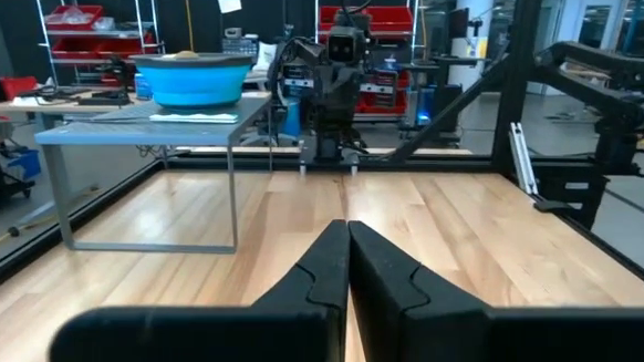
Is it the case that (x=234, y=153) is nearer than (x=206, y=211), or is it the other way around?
(x=206, y=211)

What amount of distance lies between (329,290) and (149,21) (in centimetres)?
488.3

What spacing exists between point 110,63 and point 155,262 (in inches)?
98.21

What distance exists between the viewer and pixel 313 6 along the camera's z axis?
411.2 cm

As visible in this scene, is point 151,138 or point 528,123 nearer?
point 151,138

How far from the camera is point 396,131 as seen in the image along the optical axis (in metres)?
4.35

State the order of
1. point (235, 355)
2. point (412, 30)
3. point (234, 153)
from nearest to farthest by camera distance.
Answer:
point (235, 355), point (234, 153), point (412, 30)

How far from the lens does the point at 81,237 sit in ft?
1.61

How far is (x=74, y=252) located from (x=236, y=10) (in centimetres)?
422.2

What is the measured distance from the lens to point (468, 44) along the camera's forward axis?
3683 millimetres

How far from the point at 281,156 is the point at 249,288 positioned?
43.3 centimetres

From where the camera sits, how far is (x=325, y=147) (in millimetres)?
755

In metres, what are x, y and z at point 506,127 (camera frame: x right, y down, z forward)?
(0.369, -0.107, 0.722)

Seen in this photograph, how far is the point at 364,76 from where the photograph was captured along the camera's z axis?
1.827ft

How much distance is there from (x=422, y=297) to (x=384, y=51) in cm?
447.0

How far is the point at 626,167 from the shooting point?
0.75m

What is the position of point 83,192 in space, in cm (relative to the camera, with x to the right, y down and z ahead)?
(-182.8, 8.4, 269.3)

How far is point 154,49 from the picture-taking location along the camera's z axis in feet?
13.60

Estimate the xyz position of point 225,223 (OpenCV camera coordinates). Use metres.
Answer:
(-0.146, 0.063, 0.537)

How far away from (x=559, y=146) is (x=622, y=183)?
68.0cm

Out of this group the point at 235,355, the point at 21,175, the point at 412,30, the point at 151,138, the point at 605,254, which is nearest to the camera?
the point at 235,355

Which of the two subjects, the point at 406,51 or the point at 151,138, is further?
the point at 406,51

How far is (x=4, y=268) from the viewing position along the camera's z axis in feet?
1.31
